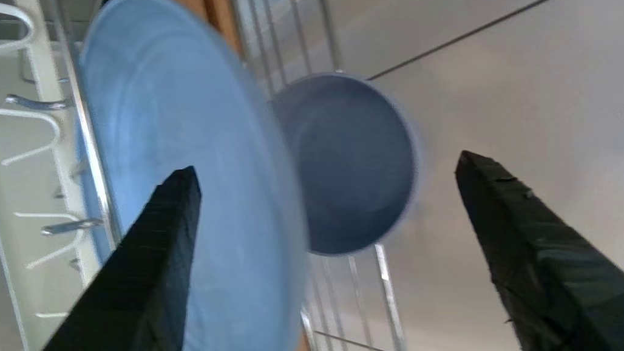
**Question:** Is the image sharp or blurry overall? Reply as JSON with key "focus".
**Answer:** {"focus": "blurry"}

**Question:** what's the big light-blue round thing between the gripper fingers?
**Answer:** a plate

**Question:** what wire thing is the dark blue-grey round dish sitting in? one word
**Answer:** rack

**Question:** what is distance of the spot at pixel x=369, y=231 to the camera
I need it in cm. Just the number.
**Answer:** 21.7

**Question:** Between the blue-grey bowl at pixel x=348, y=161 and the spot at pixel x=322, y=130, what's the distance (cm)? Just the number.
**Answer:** 2.5

